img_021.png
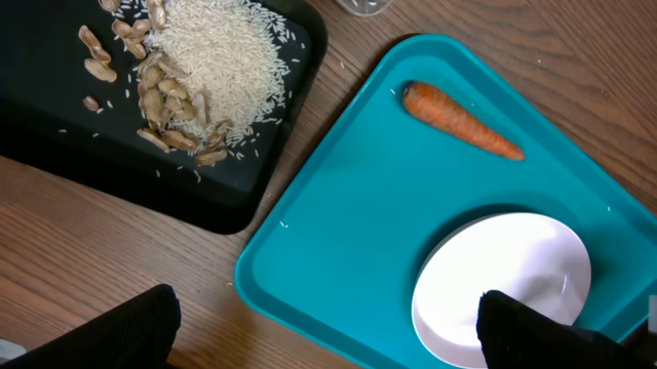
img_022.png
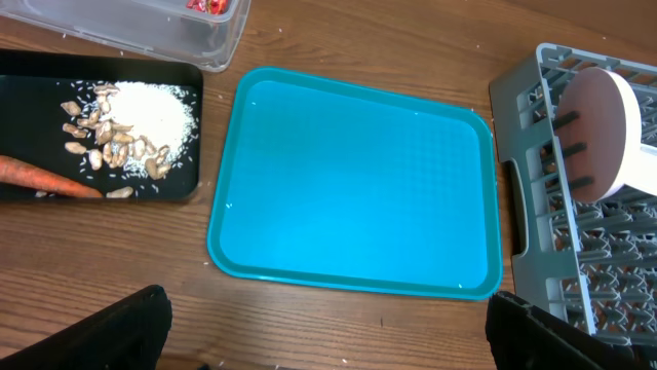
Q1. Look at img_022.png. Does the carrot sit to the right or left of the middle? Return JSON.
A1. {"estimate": "left"}

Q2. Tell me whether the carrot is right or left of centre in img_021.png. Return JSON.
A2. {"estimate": "right"}

